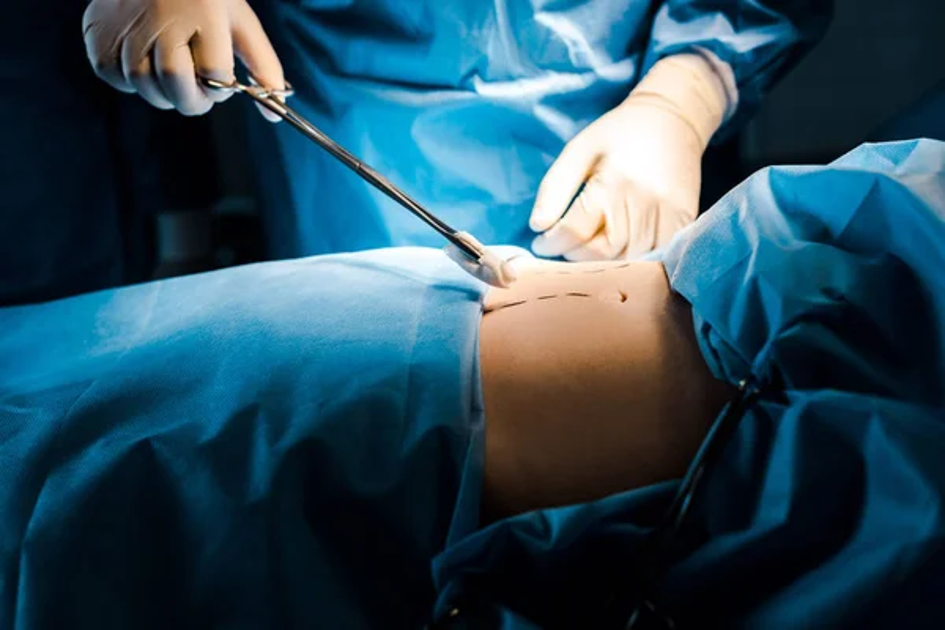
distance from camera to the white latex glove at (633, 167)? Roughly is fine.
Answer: 869 millimetres
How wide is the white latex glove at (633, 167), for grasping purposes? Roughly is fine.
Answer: 107 millimetres
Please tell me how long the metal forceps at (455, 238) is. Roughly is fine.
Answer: 219 millimetres
